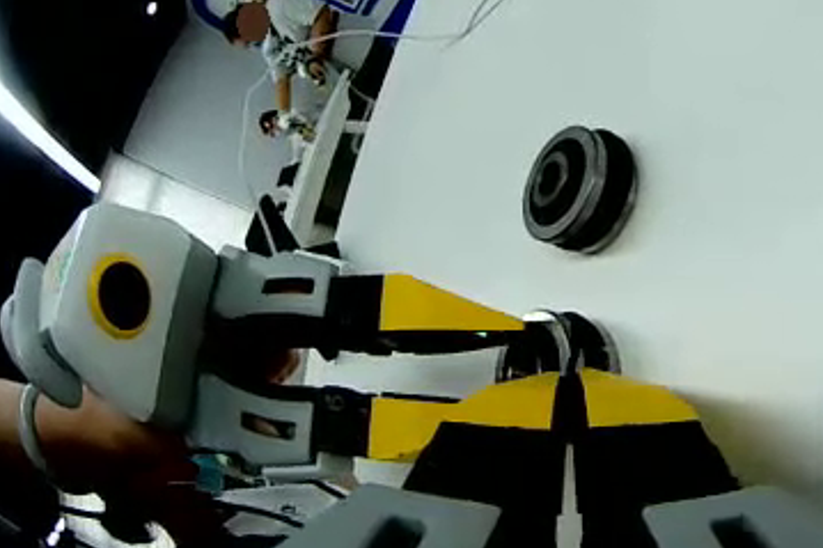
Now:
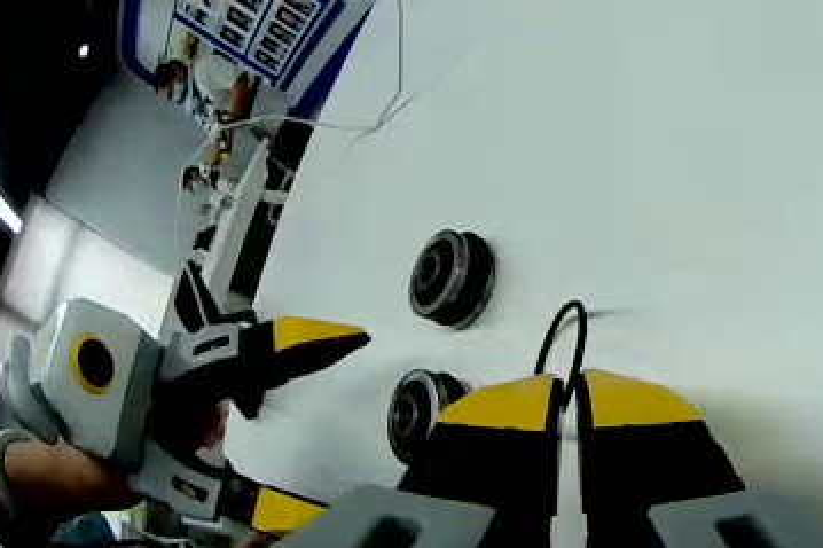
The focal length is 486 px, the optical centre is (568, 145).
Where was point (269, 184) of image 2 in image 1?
[352, 115]
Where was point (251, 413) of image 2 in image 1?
[332, 353]
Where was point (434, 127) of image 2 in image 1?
[538, 21]
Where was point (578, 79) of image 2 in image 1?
out of view
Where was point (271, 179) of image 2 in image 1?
[354, 110]
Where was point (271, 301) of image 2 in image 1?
[358, 236]
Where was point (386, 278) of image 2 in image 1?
[487, 196]
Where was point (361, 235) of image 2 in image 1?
[455, 149]
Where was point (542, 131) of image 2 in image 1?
[685, 6]
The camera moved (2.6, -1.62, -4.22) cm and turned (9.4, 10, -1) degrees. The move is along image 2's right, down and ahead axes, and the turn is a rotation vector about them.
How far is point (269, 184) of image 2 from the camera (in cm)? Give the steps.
Match in image 1: (352, 115)
Lens distortion: too large to triangulate
Depth by eye ≈ 193.2 cm
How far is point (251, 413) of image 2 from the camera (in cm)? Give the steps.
Match in image 1: (332, 353)
Lens distortion: too large to triangulate
Depth by eye ≈ 36.3 cm
